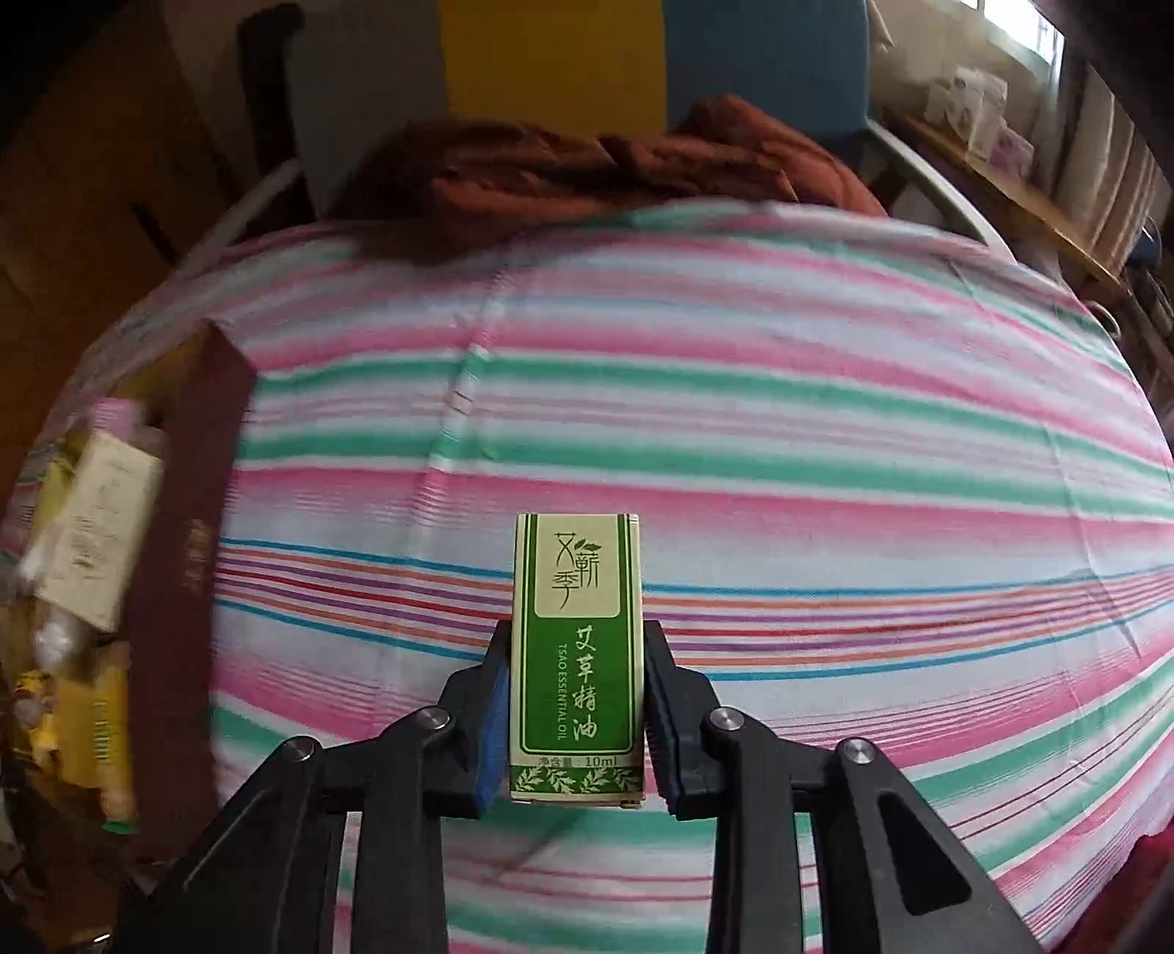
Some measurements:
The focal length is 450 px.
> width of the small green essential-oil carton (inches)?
about 1.2 inches
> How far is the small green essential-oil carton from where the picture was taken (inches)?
about 4.0 inches
